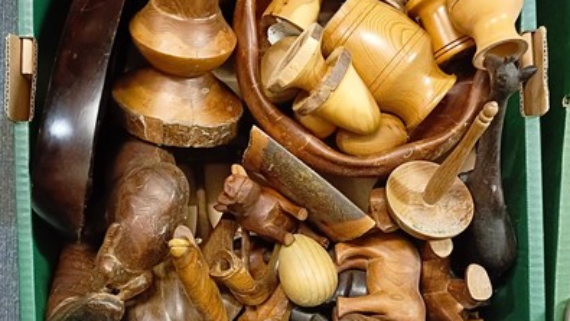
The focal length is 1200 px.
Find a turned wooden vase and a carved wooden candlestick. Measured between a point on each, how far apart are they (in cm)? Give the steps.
Turned wooden vase: pixel (388, 57), depth ~ 89.6 cm
Carved wooden candlestick: pixel (181, 62), depth ~ 89.1 cm
Gap in the image plane ~ 15.5 cm
Depth gap = 89.6 - 89.1 = 0.5 cm
Distance = sqrt(gap in the image plane**2 + depth gap**2) = sqrt(15.5**2 + 0.5**2) = 15.5 cm
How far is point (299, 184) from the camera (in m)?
0.888
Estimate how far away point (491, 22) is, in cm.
88.0
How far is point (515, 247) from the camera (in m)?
0.951
